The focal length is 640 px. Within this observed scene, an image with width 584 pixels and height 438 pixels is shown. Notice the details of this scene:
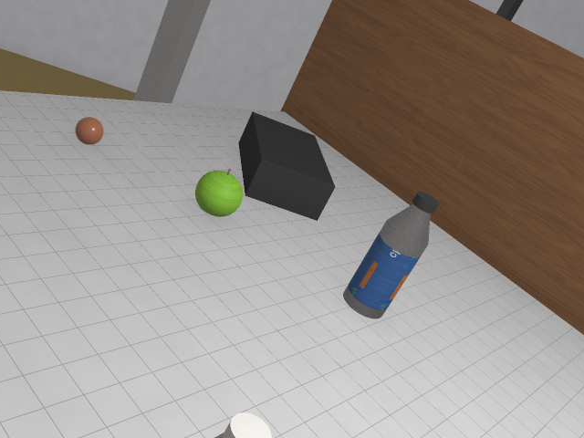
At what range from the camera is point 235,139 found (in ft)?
3.931

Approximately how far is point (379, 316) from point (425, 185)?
0.488 metres

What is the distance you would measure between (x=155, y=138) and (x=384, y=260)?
0.448 metres

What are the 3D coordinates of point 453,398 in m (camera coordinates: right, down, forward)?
(0.194, 0.215, 0.780)

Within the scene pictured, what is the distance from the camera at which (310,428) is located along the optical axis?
0.624 meters

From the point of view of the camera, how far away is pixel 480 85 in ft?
3.935

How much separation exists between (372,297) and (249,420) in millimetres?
427

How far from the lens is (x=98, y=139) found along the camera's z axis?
0.907 m

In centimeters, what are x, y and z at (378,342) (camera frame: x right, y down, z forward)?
(10.8, 15.5, 81.1)

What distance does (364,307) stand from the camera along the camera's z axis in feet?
2.776

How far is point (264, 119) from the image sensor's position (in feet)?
3.759

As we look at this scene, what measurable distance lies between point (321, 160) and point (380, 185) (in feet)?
0.885

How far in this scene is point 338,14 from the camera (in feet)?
4.503

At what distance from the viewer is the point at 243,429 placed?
0.424 meters

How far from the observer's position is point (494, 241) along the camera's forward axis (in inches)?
47.51

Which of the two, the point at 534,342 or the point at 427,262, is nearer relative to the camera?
the point at 534,342

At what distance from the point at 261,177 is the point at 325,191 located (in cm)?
10.5

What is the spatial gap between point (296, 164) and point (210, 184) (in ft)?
0.651

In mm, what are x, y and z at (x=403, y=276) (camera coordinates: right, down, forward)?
(143, 74, 831)
